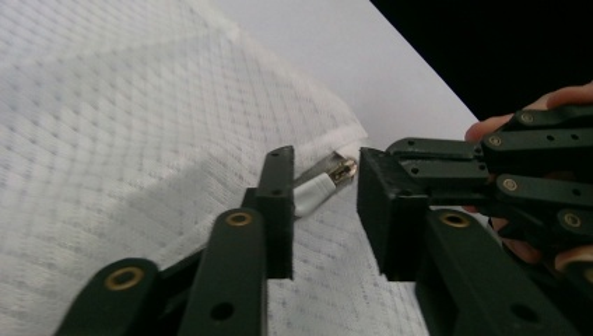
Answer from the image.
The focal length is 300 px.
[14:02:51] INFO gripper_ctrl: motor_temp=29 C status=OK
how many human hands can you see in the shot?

There is one hand, partly visible at the right edge.

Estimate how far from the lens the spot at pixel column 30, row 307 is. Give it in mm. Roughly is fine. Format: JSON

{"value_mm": 92}

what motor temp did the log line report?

29 C

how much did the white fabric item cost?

Can't tell from a photo.

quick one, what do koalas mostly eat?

Koalas mostly eat eucalyptus leaves.

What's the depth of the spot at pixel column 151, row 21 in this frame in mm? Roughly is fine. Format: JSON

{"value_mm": 163}

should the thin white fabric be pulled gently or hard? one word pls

Gently

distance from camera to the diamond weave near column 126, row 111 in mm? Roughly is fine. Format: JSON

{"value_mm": 135}

